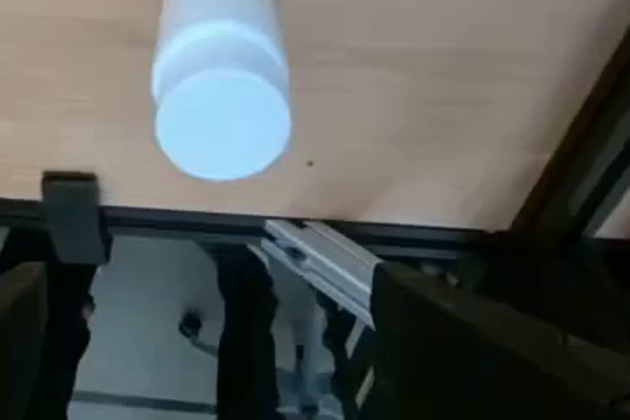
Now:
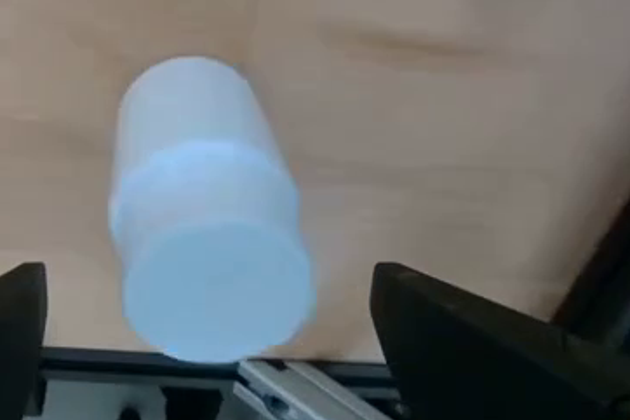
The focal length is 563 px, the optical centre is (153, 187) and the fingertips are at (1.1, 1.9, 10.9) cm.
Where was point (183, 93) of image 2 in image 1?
out of view
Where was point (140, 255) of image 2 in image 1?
[168, 98]
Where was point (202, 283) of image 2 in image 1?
[214, 119]
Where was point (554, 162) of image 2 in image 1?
[534, 42]
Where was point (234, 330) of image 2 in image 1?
[232, 150]
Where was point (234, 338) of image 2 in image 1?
[232, 158]
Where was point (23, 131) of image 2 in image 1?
[92, 28]
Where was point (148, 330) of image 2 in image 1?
[180, 156]
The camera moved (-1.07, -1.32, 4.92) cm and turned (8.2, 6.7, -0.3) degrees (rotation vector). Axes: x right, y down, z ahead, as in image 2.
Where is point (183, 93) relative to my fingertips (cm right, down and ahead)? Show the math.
Match in image 1: out of view, so can't triangulate
Depth by eye ≈ 13.4 cm
Right of the camera = (x - centre x) × depth / focal length = (183 - 153) × 13.4 / 563 = 0.7 cm
Down from the camera = (y - centre y) × depth / focal length = (93 - 187) × 13.4 / 563 = -2.2 cm
Offset = (right, down, depth) - fingertips = (0.7, -2.2, 13.4) - (1.1, 1.9, 10.9) = (-0.4, -4.1, 2.5) cm
Would closing now pinch that exact spot? no
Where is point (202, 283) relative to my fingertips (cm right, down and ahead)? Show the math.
Match in image 1: (214, 119)
Lens distortion: small
Without the rotation = (214, 119) rotated by (-8.2, -6.7, 0.3) degrees = (148, 200)
Disparity in y = 200 - 283 = -83 px
Pixels from centre = 200 - 187 = 13 px
Depth = (focal length × move down - pixels from centre × move ahead) / disparity = (563 × (-1.32) - 13 × 4.92) / (-83) = (-743.16 - 63.96) / (-83) = -807.12 / (-83) = 9.7 cm
Right of the camera = (x - centre x) × depth / focal length = (202 - 153) × 9.7 / 563 = 0.8 cm
Down from the camera = (y - centre y) × depth / focal length = (283 - 187) × 9.7 / 563 = 1.7 cm
Offset = (right, down, depth) - fingertips = (0.8, 1.7, 9.7) - (1.1, 1.9, 10.9) = (-0.3, -0.2, -1.2) cm
Would closing now pinch that exact spot? yes
